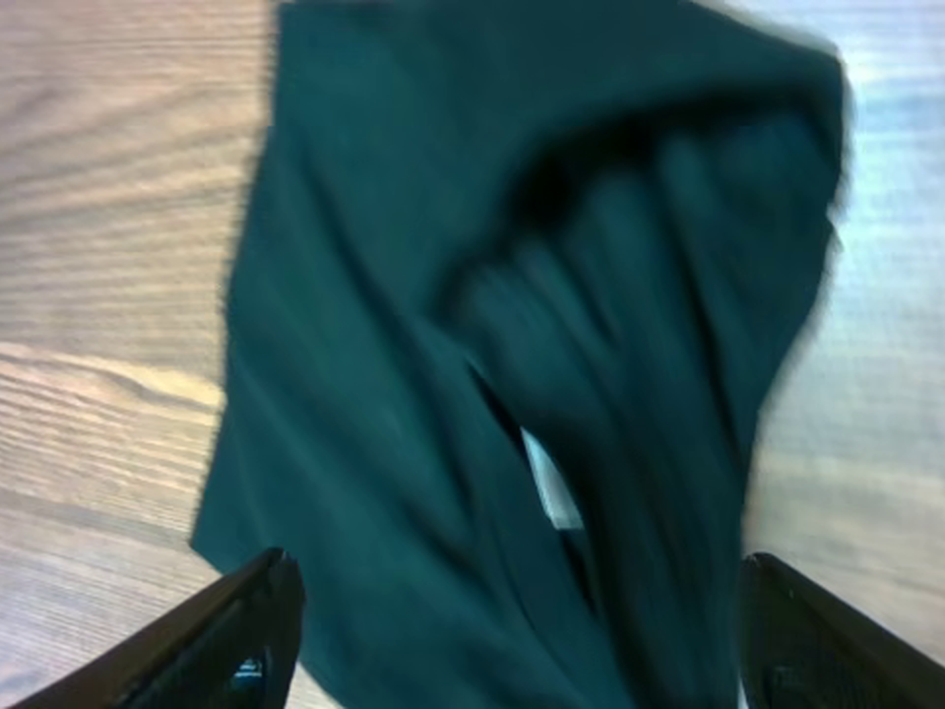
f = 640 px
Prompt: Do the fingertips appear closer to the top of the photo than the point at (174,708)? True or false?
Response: true

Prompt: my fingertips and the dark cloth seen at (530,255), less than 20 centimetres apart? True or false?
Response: true

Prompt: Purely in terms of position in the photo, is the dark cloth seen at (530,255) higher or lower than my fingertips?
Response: higher

